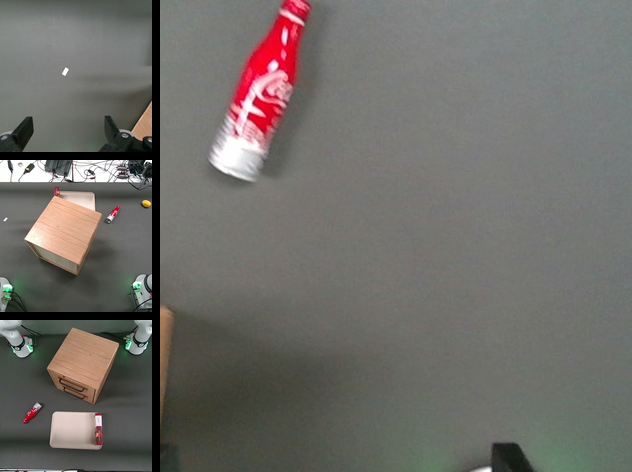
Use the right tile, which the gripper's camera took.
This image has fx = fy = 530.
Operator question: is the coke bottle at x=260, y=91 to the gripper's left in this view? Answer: Yes.
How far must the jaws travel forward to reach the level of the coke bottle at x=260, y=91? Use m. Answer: 0.395 meters.
